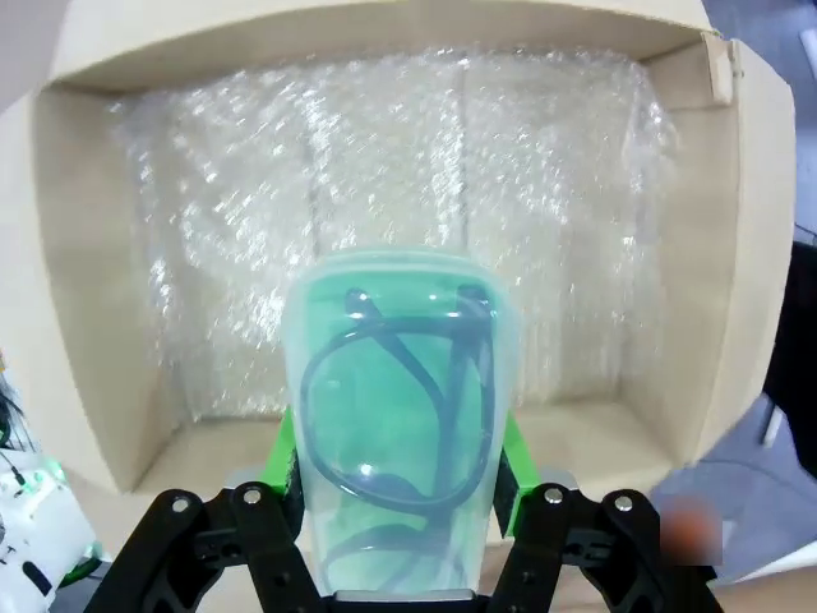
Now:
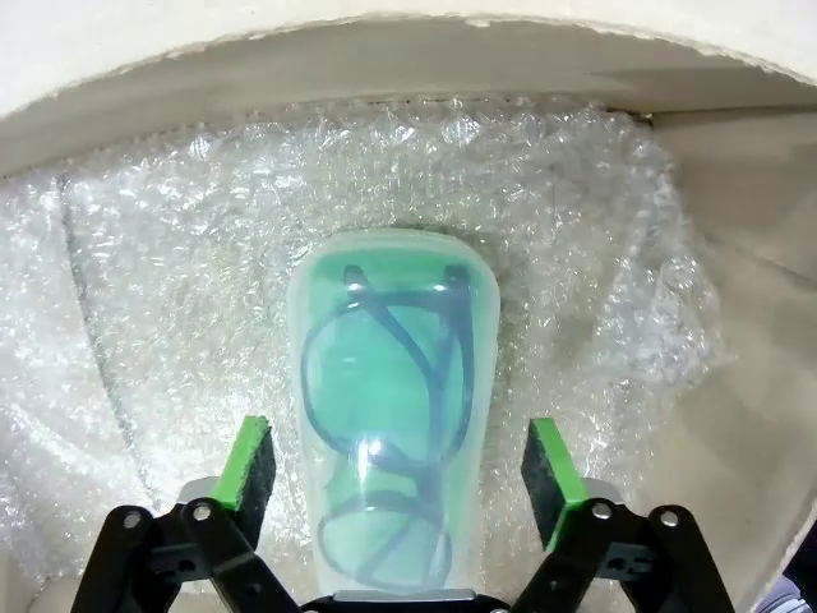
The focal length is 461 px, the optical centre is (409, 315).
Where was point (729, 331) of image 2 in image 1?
[684, 147]
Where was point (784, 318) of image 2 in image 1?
[706, 129]
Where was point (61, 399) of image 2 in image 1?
[265, 225]
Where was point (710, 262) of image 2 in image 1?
[671, 120]
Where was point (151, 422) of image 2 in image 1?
[346, 232]
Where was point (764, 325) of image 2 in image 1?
[698, 137]
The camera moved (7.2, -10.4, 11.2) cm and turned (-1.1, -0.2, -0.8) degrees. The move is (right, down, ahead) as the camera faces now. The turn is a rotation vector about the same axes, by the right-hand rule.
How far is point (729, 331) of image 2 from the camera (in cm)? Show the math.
Match in image 1: (684, 147)
Lens distortion: too large to triangulate
Depth by eye ≈ 10.8 cm
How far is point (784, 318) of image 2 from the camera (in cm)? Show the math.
Match in image 1: (706, 129)
Lens distortion: too large to triangulate
Depth by eye ≈ 8.6 cm
